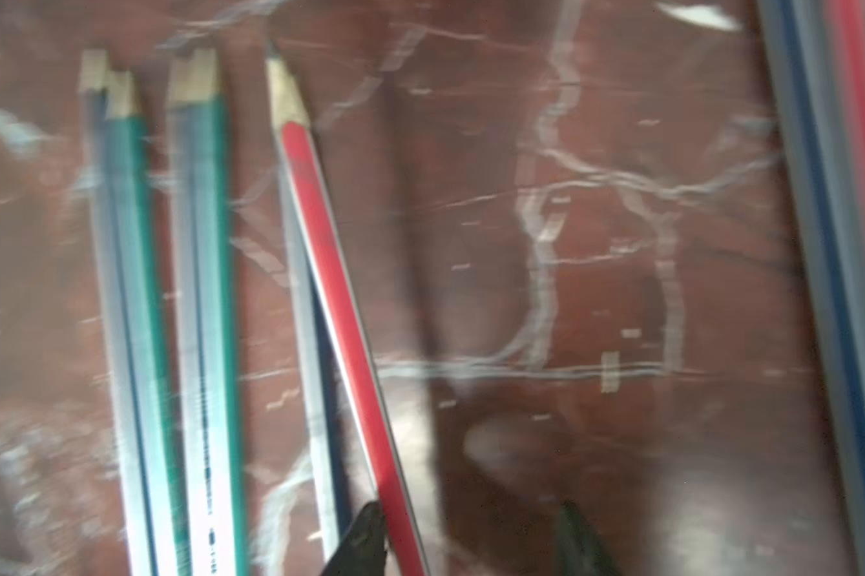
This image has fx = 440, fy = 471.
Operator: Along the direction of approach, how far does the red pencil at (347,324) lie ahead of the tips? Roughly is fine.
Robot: 0.03 m
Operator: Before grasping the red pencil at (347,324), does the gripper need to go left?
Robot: Yes
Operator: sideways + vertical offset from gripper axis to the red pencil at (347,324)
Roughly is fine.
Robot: Left by 0.03 m, then up by 0.03 m
